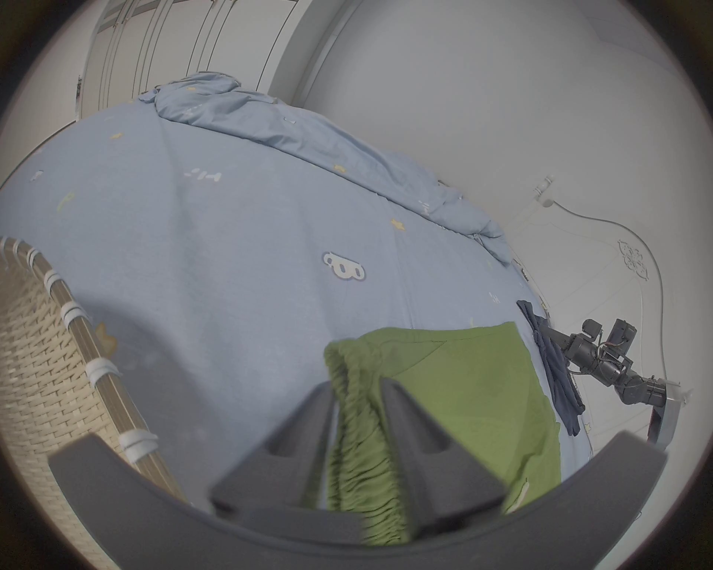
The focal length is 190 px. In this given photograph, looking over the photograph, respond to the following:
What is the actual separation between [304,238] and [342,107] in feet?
4.361

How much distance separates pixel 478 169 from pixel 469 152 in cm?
17.3

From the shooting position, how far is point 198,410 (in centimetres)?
7.7

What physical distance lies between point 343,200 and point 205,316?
0.269m

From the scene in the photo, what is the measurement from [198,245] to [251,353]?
107mm

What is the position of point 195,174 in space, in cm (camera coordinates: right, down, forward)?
(-20.7, -14.1, 17.9)

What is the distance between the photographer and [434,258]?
0.350 meters

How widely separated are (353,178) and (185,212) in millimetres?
331

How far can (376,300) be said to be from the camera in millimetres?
204

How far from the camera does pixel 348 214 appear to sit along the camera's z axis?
0.285 metres

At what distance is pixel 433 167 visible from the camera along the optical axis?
4.167ft

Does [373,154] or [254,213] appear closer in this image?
[254,213]

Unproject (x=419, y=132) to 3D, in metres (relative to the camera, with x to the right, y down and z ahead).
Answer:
(0.435, -1.058, 1.083)

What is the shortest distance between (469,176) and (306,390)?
5.922 feet

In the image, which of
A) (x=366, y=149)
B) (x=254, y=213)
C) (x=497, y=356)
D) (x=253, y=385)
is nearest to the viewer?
(x=253, y=385)

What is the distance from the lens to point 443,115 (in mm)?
973

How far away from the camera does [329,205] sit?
275 mm

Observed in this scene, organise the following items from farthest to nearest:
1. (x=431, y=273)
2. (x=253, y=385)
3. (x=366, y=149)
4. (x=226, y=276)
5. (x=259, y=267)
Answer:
(x=366, y=149)
(x=431, y=273)
(x=259, y=267)
(x=226, y=276)
(x=253, y=385)

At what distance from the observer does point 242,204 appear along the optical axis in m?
0.191

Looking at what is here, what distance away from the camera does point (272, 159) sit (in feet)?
0.951

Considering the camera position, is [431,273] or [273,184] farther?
[431,273]

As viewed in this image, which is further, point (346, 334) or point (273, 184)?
point (273, 184)

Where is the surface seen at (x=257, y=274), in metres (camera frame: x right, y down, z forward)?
(-0.084, -0.009, 0.151)
